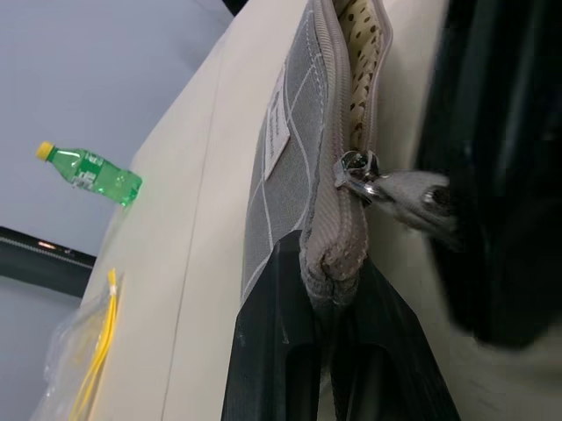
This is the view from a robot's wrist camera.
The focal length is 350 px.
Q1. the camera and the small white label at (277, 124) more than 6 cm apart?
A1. Yes

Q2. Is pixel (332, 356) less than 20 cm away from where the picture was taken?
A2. Yes

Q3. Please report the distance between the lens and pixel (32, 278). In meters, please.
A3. 0.827 m or so.

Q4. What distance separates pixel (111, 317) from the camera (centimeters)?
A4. I'd estimate 40.9 cm.

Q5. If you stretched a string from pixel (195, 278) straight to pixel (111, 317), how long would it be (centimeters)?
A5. My estimate is 19.7 cm.

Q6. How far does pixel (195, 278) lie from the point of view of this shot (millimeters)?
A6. Looks like 280 mm.

